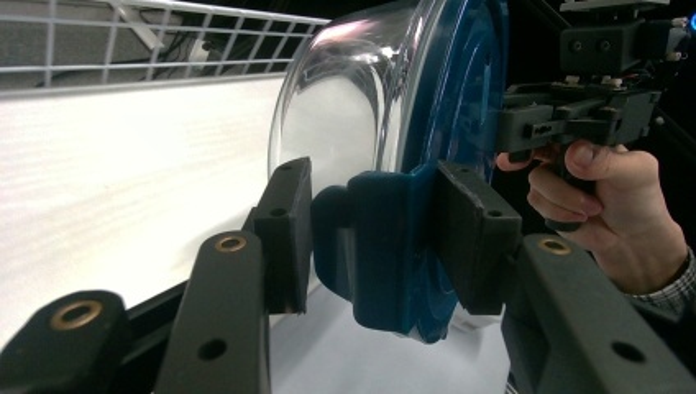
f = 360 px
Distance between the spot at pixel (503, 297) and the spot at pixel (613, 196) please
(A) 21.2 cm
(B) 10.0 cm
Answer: A
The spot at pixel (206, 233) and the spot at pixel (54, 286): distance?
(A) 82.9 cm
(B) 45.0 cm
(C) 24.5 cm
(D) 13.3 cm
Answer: D
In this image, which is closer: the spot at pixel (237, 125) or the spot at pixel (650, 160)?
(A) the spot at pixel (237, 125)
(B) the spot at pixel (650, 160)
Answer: B
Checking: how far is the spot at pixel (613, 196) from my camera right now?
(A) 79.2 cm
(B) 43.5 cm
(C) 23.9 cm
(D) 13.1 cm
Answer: C
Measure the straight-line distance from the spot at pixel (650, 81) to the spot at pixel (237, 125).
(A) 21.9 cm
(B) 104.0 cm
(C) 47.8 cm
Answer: C
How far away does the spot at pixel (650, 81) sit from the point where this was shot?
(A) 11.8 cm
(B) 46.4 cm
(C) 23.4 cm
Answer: C
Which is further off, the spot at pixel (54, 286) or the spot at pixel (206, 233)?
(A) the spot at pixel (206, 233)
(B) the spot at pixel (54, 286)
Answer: A
